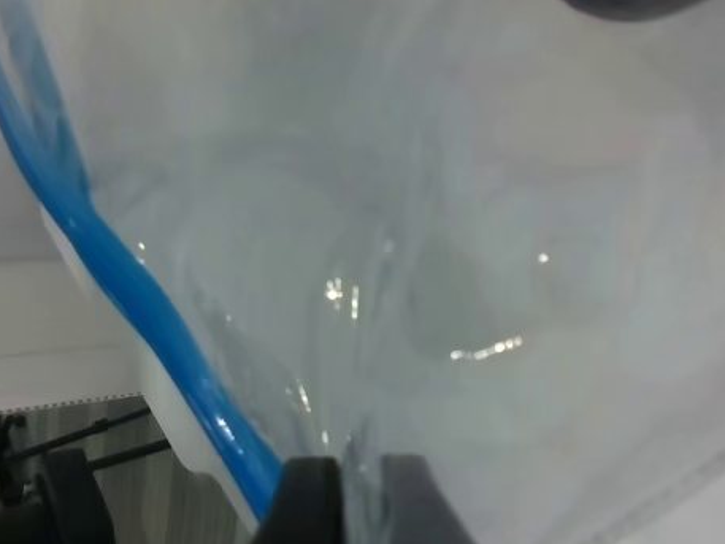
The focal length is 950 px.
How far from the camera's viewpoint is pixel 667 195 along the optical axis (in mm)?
239

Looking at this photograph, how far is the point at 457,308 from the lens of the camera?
0.29m

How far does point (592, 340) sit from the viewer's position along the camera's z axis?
10.20 inches

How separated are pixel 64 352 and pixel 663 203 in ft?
4.37

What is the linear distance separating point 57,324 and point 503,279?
4.208 ft

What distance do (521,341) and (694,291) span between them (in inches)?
2.22

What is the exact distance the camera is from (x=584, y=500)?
0.26 meters

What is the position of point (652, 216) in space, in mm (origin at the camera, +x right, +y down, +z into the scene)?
(72, -14, 242)

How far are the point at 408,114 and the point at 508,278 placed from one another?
66mm

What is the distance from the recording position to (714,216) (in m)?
0.23

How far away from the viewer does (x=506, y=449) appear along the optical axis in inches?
11.04

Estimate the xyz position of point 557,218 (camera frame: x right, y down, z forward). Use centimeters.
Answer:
(5.3, -1.5, 26.4)

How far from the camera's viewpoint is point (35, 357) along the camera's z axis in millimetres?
1449

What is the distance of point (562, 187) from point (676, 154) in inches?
1.38

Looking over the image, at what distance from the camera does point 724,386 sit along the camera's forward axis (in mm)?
230

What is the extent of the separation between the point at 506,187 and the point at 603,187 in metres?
0.03

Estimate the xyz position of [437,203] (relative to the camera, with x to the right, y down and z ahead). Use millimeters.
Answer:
(23, -21, 299)

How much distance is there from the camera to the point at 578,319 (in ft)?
0.86
